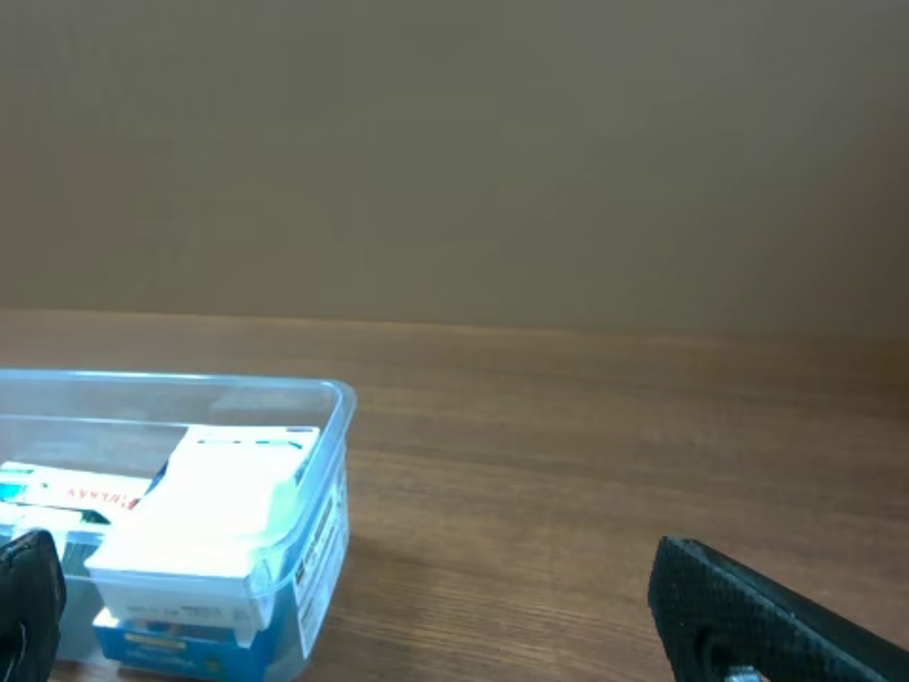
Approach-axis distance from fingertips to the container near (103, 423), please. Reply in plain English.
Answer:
The remaining forward travel before the fingers are even with the container near (103, 423) is 267 mm.
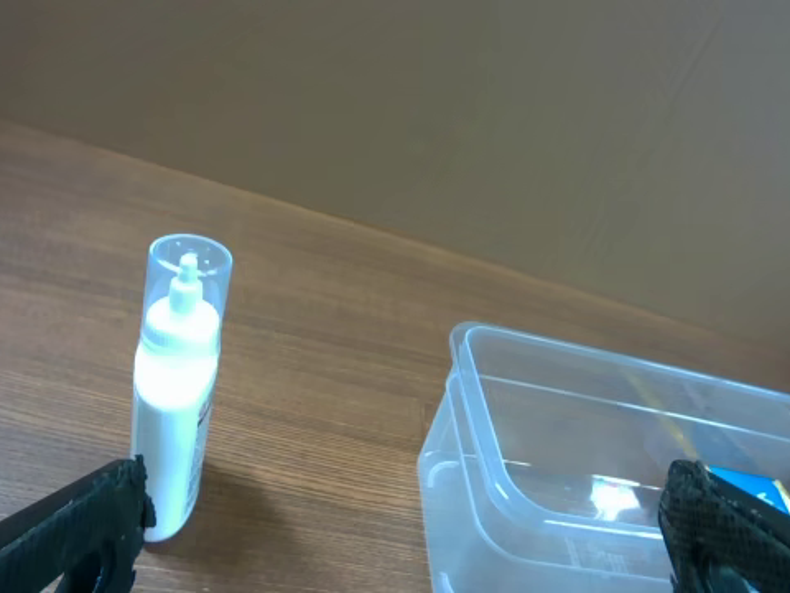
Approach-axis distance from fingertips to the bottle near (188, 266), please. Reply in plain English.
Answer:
The remaining forward travel before the fingers are even with the bottle near (188, 266) is 112 mm.
